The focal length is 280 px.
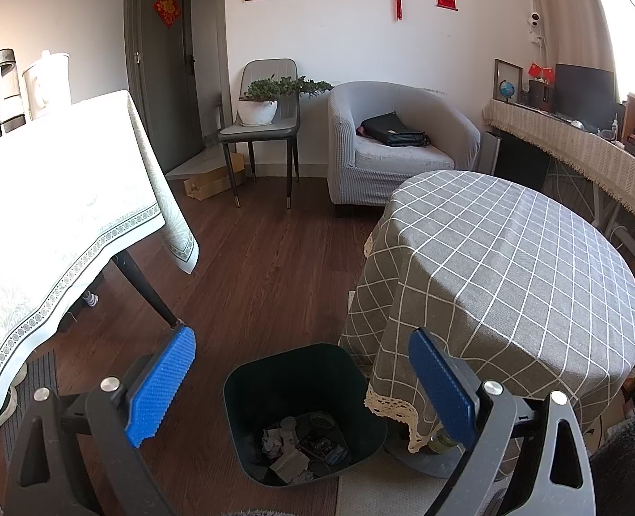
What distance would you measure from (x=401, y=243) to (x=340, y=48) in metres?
1.60

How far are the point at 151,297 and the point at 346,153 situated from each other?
3.014 feet

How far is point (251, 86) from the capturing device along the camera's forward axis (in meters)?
1.17

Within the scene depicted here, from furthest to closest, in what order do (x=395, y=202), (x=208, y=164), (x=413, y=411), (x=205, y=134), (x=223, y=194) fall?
1. (x=205, y=134)
2. (x=208, y=164)
3. (x=223, y=194)
4. (x=395, y=202)
5. (x=413, y=411)

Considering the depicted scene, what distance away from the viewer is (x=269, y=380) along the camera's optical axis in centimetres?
47.5

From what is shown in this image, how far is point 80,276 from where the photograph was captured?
0.32 metres

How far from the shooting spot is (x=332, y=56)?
4.395ft

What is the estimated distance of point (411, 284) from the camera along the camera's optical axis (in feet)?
0.88

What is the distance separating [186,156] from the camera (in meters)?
2.35

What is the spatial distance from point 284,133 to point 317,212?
1.444ft

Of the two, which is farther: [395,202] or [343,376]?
[343,376]

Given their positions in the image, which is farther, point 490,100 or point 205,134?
point 205,134

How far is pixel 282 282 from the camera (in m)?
1.01

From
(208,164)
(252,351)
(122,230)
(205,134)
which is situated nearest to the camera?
(122,230)

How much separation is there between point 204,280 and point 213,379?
17.44 inches

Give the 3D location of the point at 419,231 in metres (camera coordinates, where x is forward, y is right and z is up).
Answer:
(0.309, 0.121, 0.031)

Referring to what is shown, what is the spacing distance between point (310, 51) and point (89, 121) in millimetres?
1504

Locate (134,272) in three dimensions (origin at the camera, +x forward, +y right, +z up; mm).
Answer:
(551, -435, -37)

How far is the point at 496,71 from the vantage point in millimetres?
1208

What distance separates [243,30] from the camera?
1.24 meters

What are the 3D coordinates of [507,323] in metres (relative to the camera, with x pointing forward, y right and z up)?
(0.195, 0.168, -0.058)

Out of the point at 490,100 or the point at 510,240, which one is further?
the point at 490,100

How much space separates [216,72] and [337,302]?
2574mm
